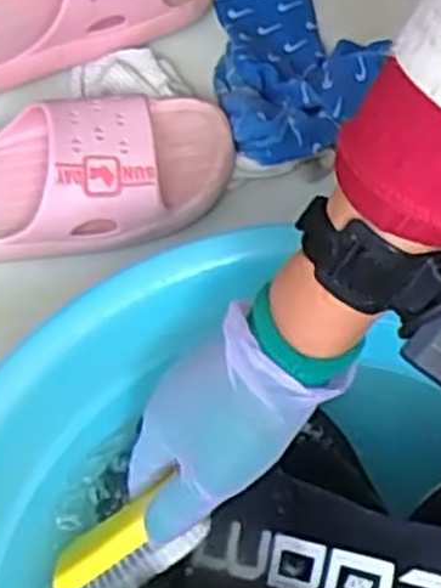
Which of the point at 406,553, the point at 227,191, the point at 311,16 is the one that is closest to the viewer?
the point at 406,553

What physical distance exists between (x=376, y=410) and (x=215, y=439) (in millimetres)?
134

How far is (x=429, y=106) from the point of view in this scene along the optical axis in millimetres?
350

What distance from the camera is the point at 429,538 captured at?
430mm

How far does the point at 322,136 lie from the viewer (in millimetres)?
652

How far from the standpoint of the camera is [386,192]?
367 millimetres

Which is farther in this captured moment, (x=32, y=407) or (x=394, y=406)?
(x=394, y=406)

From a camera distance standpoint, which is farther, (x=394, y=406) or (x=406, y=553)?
(x=394, y=406)

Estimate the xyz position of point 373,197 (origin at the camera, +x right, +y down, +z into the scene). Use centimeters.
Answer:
(6.4, -4.0, 37.0)

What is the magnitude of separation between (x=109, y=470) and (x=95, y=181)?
19.6cm

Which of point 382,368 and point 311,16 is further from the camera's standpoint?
point 311,16

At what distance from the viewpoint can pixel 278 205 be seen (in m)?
0.675

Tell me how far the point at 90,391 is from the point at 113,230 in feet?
0.537

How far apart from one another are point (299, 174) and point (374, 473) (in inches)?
9.40

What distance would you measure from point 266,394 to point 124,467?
14.3 cm

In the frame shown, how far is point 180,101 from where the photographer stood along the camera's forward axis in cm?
66.9

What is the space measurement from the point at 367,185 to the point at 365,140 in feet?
0.063

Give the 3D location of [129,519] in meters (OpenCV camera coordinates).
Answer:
(-0.048, 0.118, 0.497)

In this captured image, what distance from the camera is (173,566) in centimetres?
49.9

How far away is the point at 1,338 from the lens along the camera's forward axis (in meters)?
0.638

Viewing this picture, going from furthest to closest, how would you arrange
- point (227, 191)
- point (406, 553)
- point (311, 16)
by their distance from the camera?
1. point (311, 16)
2. point (227, 191)
3. point (406, 553)

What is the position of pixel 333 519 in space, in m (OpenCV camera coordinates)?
(0.059, 0.115, 0.479)

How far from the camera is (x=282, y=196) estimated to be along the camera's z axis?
0.675 m
